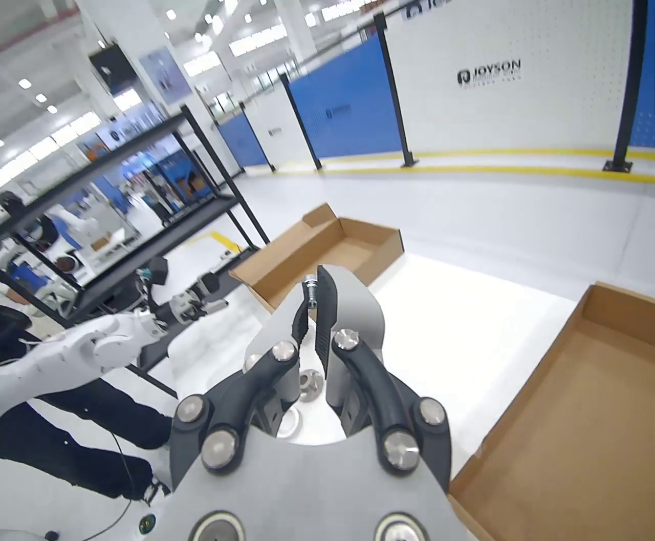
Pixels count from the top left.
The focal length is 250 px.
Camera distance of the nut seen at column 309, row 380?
0.408 meters
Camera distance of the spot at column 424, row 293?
0.466 meters
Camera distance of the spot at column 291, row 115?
2.863 meters
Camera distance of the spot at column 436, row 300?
0.445 meters
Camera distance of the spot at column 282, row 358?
0.081 meters
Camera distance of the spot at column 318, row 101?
2.370 meters
